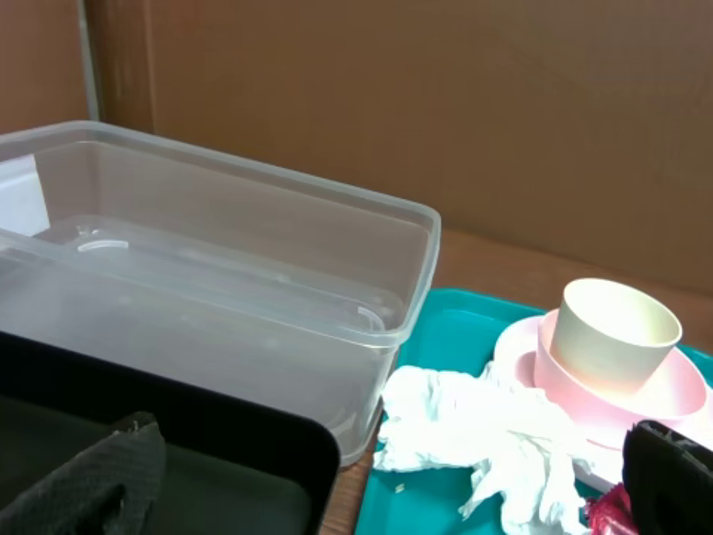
distance camera point (499, 416)
(A) 273 mm
(B) 186 mm
(C) 401 mm
(D) 588 mm
(A)
Does point (422, 52) or point (229, 399) sit farther from the camera?
(A) point (229, 399)
(B) point (422, 52)
(B)
Of point (20, 503) and point (326, 287), which has the smaller depth?
(A) point (20, 503)
(B) point (326, 287)
(A)
What is the depth value of point (162, 272)?
(A) 889 mm
(B) 436 mm
(B)
